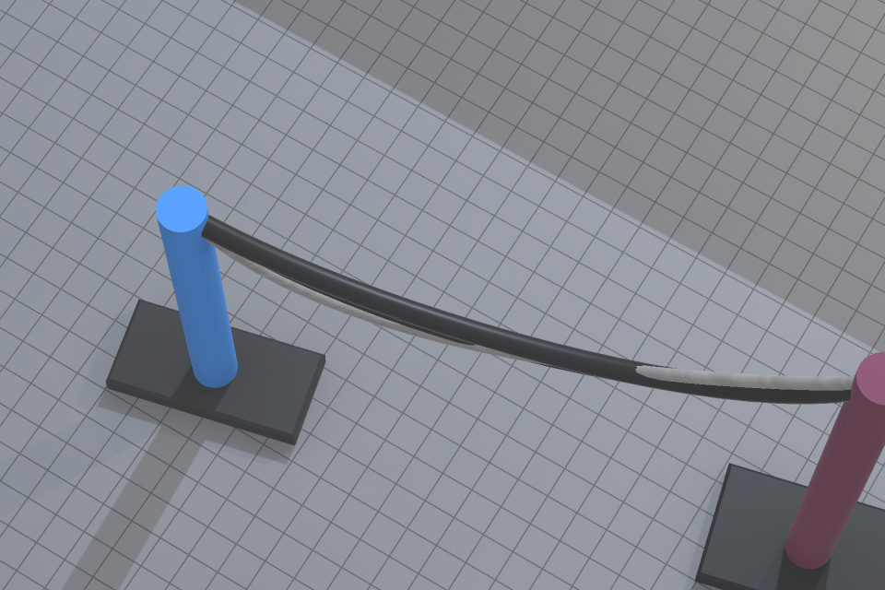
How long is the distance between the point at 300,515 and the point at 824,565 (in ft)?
0.989

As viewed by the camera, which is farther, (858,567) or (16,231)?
(16,231)

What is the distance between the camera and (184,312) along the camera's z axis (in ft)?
4.473

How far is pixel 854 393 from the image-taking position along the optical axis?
3.914ft

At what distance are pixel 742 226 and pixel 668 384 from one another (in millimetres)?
281

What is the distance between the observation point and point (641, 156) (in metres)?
1.539

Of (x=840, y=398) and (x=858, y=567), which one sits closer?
(x=840, y=398)

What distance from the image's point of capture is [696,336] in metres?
1.491

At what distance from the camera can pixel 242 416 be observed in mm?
1454

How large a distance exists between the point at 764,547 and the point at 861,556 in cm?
5.5

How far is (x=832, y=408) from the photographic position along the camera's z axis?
4.834 ft

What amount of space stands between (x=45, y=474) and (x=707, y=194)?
17.07 inches

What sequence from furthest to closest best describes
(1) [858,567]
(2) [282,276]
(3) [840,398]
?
1. (1) [858,567]
2. (2) [282,276]
3. (3) [840,398]

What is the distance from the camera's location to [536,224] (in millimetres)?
1520

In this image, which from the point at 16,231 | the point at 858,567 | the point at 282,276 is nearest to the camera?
the point at 282,276

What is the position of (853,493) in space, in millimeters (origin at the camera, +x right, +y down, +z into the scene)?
(214, 103, 1299)

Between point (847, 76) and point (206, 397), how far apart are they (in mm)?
449

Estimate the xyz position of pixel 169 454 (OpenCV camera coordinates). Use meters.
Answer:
(-0.160, 0.093, 1.460)

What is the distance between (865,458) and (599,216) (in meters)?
0.325

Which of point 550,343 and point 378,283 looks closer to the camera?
point 550,343

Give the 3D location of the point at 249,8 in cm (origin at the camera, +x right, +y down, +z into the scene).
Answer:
(-12.2, -18.1, 157.9)

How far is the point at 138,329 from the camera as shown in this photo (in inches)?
58.08

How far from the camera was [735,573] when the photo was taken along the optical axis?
55.80 inches
